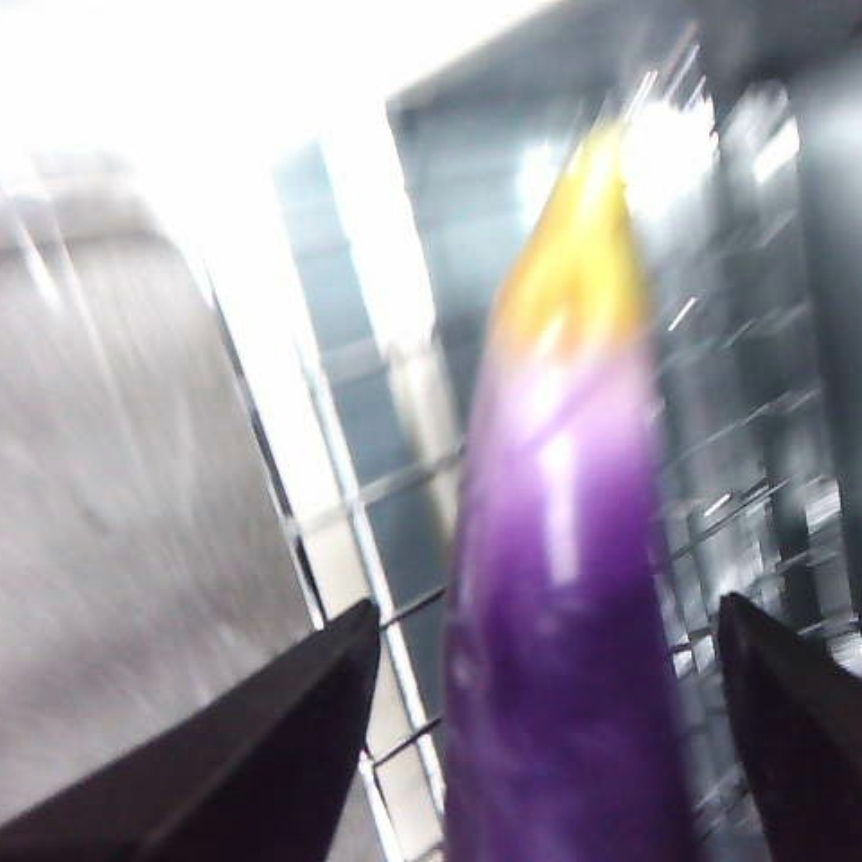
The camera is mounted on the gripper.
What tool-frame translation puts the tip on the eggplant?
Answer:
right by 0.1 centimeters, down by 1.5 centimeters and back by 1.0 centimeters
